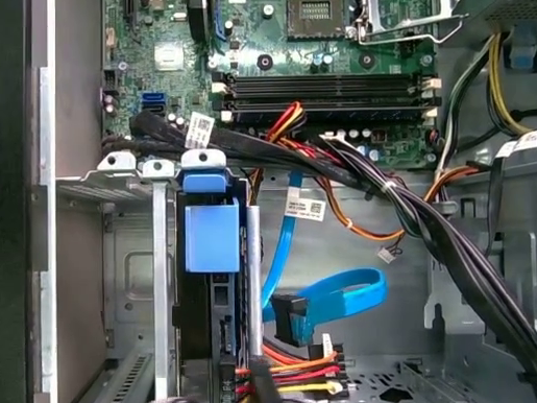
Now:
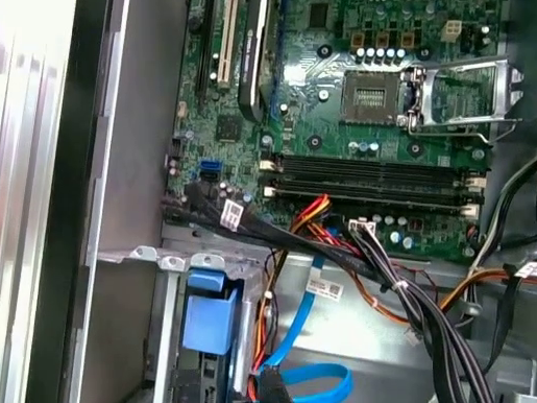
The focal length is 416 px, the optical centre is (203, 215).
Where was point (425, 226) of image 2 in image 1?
[388, 136]
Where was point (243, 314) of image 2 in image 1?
[250, 222]
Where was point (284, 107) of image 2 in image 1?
[228, 24]
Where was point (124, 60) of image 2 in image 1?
out of view
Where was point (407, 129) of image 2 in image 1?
[357, 40]
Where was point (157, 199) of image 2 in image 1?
[96, 143]
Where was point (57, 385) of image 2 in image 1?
[24, 352]
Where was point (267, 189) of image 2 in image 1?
[224, 113]
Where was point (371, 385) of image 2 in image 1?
hidden
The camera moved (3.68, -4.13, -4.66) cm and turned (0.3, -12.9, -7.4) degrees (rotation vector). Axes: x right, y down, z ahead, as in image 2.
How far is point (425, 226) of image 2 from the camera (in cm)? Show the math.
In image 1: (388, 136)
Lens distortion: small
Without the rotation = (388, 136) rotated by (-0.3, 12.9, 7.4) degrees = (525, 162)
Parallax in x = 525 - 425 = 100 px
Pixels from centre = 525 - 203 = 322 px
Depth = (focal length · move right - pixels from centre · move ahead) / parallax = (416 · 3.68 - 322 · (-4.66)) / 100 = (1530.88 - (-1500.52)) / 100 = 3031.4 / 100 = 30.3 cm
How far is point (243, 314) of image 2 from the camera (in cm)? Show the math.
In image 1: (250, 222)
Lens distortion: small
Without the rotation = (250, 222) rotated by (-0.3, 12.9, 7.4) degrees = (347, 237)
Parallax in x = 347 - 243 = 104 px
Pixels from centre = 347 - 203 = 144 px
Depth = (focal length · move right - pixels from centre · move ahead) / parallax = (416 · 3.68 - 144 · (-4.66)) / 104 = (1530.88 - (-671.04)) / 104 = 2201.92 / 104 = 21.2 cm
